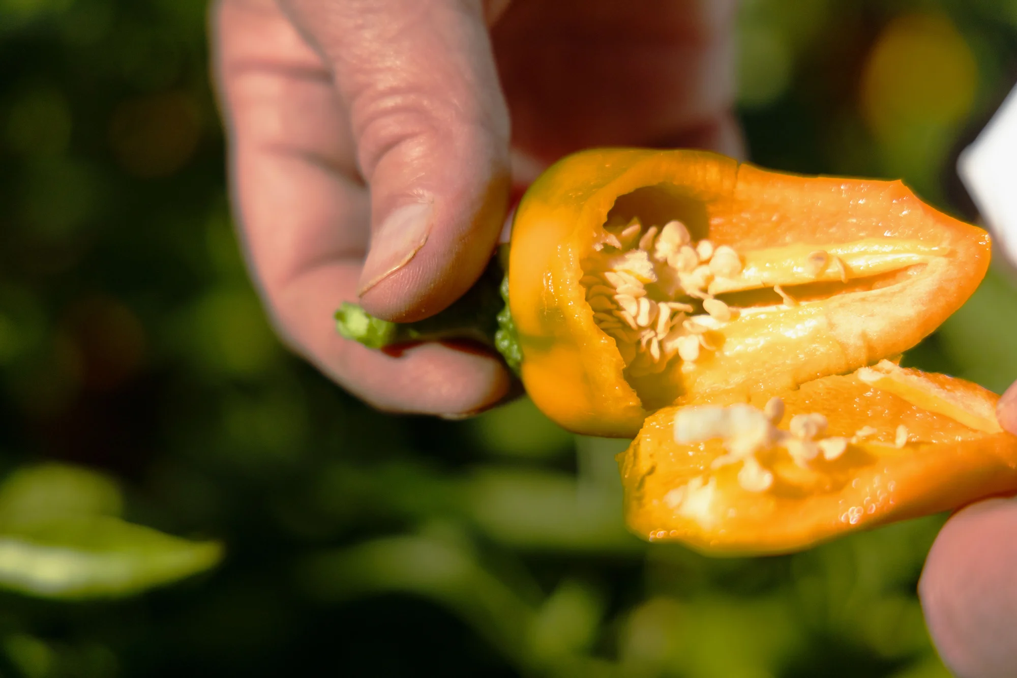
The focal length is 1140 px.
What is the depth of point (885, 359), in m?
0.204
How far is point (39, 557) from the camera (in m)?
0.211
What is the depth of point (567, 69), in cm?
31.0
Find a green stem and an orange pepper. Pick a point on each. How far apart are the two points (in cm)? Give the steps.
Green stem: pixel (449, 323), depth ≈ 22.2 cm
Orange pepper: pixel (773, 246), depth ≈ 21.2 cm
Difference in the image plane ≈ 6.2 cm
Depth difference = 22.2 − 21.2 = 1.0 cm
Distance = √(difference in the image plane² + depth difference²) = √(6.2² + 1.0²) = 6.3 cm
